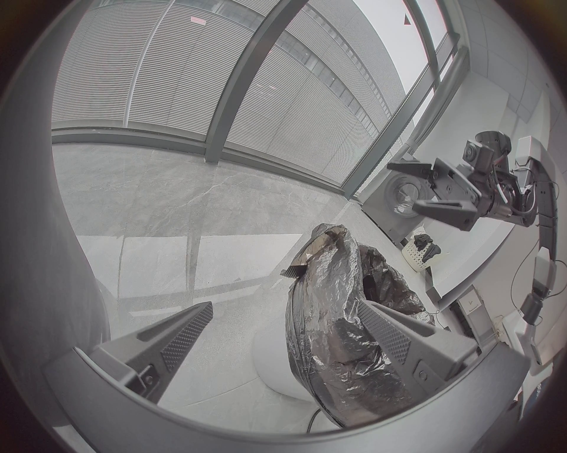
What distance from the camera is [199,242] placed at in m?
0.366

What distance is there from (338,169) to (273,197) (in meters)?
1.031

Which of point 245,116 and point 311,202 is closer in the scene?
point 245,116

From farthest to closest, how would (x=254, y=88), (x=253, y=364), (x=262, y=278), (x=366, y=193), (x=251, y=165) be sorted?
(x=366, y=193)
(x=251, y=165)
(x=254, y=88)
(x=262, y=278)
(x=253, y=364)

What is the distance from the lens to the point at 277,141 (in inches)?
37.21

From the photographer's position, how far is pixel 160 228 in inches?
12.92

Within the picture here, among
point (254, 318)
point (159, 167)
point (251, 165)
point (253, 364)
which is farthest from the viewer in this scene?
point (251, 165)

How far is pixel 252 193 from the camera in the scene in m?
0.684

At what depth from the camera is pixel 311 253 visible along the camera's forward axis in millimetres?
150

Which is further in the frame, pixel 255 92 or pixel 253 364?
pixel 255 92

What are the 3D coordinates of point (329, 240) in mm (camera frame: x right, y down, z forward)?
(46, 14, 150)

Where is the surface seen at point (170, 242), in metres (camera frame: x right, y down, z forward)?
(-0.275, 0.040, 0.319)

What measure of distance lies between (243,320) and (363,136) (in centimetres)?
167.9

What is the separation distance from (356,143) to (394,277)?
1.475 meters

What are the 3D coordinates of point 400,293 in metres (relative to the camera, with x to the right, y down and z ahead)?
(0.203, 0.116, 0.210)

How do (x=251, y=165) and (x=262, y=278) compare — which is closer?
(x=262, y=278)

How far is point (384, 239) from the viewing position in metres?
1.338

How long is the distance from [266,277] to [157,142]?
790 mm

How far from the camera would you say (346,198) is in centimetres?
165.3

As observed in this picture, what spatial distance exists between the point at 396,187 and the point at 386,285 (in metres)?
1.591

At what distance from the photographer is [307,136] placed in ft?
3.321

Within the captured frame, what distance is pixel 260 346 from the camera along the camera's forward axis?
0.856 feet

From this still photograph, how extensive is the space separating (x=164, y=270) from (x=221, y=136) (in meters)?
0.650
